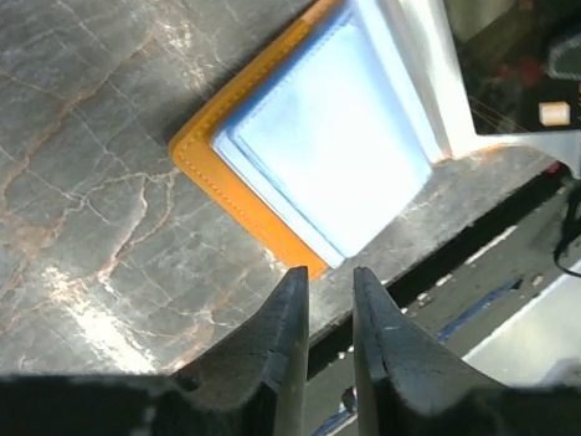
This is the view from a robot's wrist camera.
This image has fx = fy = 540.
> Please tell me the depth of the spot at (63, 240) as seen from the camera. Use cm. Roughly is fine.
17 cm.
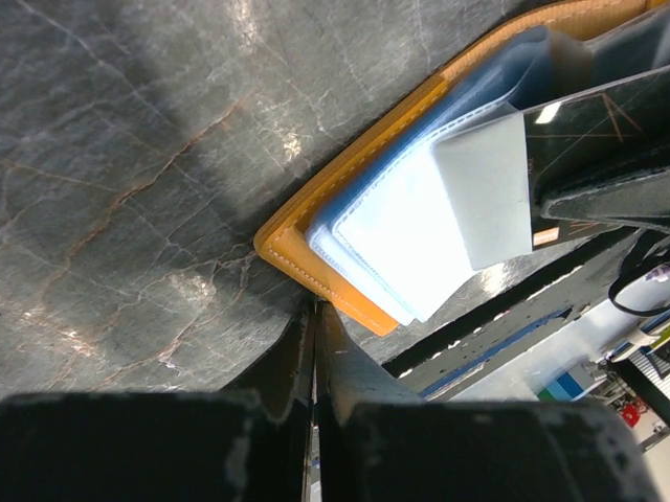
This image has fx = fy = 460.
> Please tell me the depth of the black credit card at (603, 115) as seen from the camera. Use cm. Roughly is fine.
11 cm.
